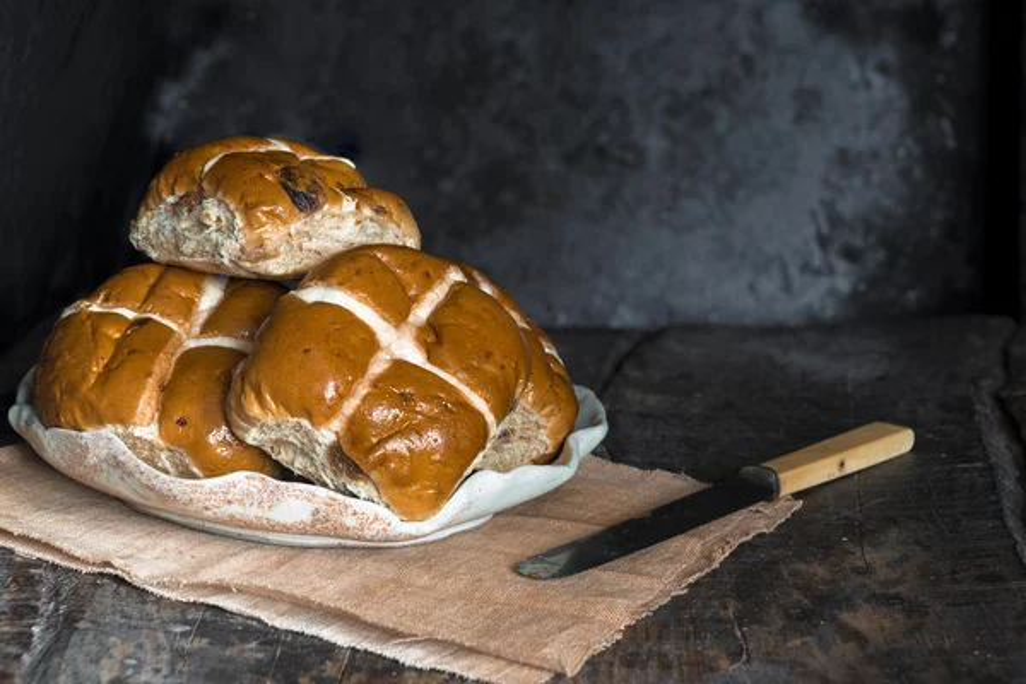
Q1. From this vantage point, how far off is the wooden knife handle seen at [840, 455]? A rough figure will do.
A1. Somewhere near 34 in.

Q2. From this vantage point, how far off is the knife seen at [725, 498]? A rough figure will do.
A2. Somewhere near 31 in.

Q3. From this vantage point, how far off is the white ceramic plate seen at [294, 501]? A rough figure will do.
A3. Somewhere near 28 in.

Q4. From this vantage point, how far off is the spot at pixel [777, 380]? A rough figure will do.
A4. Somewhere near 42 in.

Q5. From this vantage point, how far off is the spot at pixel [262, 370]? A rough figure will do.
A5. Somewhere near 28 in.

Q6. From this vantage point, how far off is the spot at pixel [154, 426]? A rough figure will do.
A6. Somewhere near 29 in.

